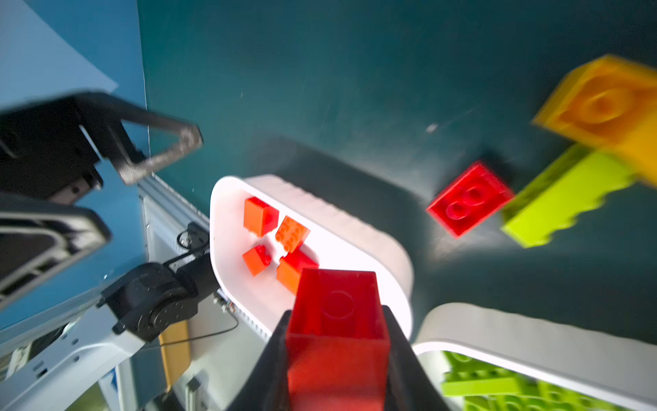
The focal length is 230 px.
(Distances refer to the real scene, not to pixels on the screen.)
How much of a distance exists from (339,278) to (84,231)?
9.6 cm

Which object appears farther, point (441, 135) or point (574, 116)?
point (441, 135)

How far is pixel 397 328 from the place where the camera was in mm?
78

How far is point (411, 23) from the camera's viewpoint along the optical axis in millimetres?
181

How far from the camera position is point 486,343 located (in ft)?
0.518

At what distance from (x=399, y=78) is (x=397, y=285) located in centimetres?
15.7

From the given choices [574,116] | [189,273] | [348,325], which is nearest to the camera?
[348,325]

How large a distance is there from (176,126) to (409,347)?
18.8 centimetres

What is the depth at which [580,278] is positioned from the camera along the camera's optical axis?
16.5 cm

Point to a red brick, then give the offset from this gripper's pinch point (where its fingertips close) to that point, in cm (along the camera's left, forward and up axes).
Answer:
(335, 302), offset (-0.3, -0.5, 0.9)

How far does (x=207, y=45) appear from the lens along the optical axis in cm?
30.9

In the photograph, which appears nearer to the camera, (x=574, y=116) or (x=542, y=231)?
(x=574, y=116)

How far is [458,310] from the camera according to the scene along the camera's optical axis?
0.198 meters

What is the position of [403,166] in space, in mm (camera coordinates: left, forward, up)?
(-67, 211, 20)

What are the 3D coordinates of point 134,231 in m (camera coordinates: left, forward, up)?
(0.486, 0.572, -0.099)

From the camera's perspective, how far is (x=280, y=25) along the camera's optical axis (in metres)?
0.244

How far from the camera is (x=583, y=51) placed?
0.138 meters

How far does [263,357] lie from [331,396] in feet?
0.080

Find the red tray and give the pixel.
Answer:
(313, 206)
